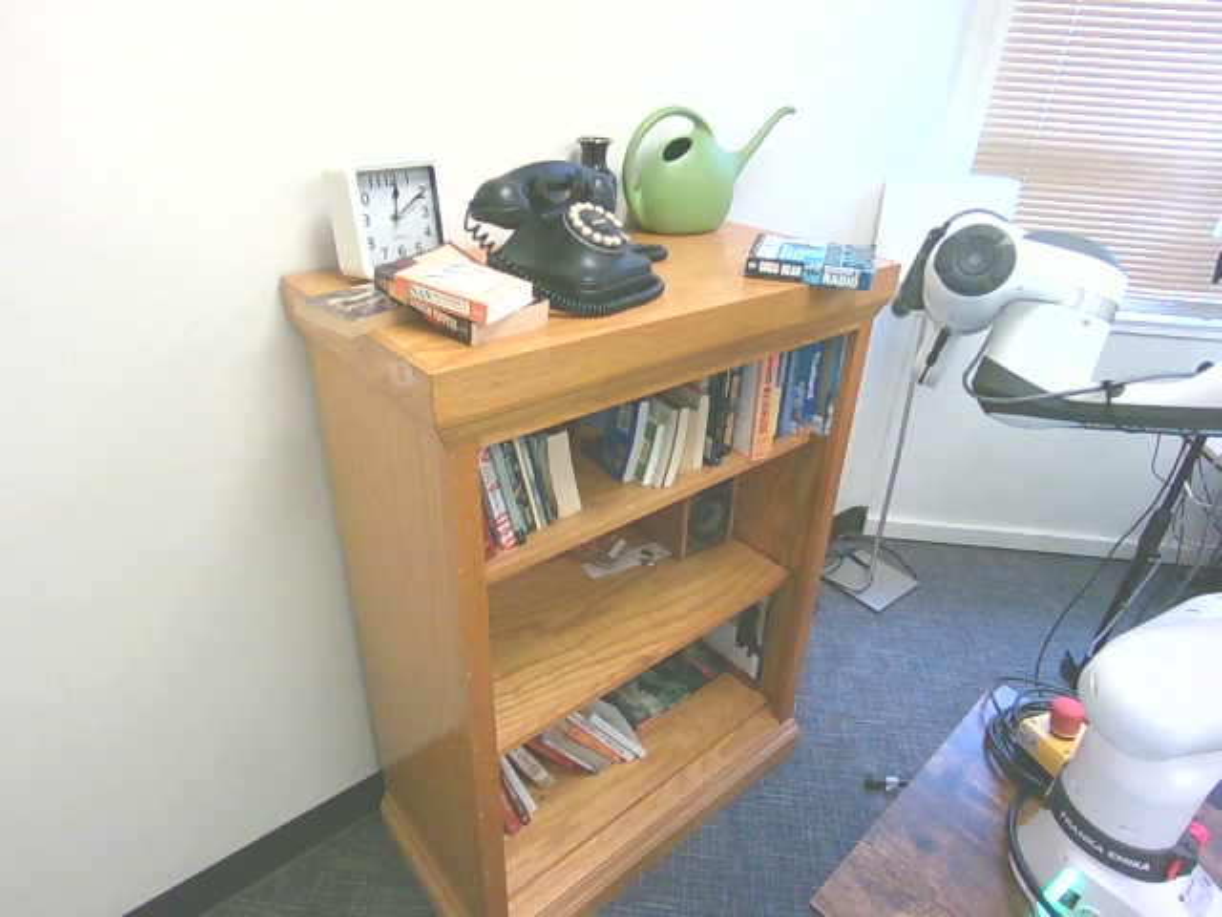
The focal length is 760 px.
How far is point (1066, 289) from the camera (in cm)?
68.9
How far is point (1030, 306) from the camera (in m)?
0.711
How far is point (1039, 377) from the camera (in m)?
0.702
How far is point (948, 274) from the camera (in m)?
0.706
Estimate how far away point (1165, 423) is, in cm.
61.9
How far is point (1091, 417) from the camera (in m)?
0.668
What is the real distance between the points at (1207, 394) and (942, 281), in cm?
22.7
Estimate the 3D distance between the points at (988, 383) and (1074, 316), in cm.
9.1
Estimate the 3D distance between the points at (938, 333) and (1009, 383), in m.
0.155
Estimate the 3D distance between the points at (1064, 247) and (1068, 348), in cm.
9.4
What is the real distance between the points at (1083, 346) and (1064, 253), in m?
0.088
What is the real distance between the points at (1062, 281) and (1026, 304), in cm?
3.6
